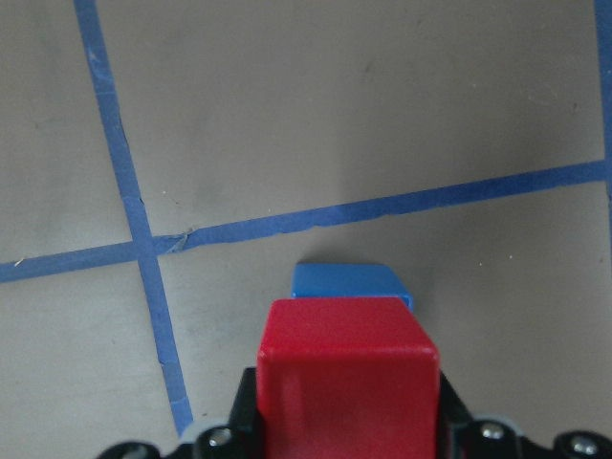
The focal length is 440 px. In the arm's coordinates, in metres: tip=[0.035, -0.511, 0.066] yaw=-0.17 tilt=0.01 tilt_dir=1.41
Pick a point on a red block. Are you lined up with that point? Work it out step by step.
Red block: at (345, 378)
Where the gripper would land: (340, 389)
Gap right in the image ~ -0.001 m
Gap up in the image ~ 0.022 m
Image right, in the arm's axes = (cos(yaw), sin(yaw)) = (cos(-0.17), sin(-0.17)) = (0.986, -0.169)
Image up, in the arm's axes = (-sin(yaw), cos(yaw)) = (0.169, 0.986)
Move = gap right * image right + gap up * image up = -0.001 * (0.986, -0.169) + 0.022 * (0.169, 0.986) = (0.003, 0.022) m
Goal = tip + move = (0.035, -0.511) + (0.003, 0.022) = (0.038, -0.489) m
Distance to move = sqrt(0.003**2 + 0.022**2) = 0.022 m
Lined up (within 0.02 m)? 0.022 >= 0.02, so no
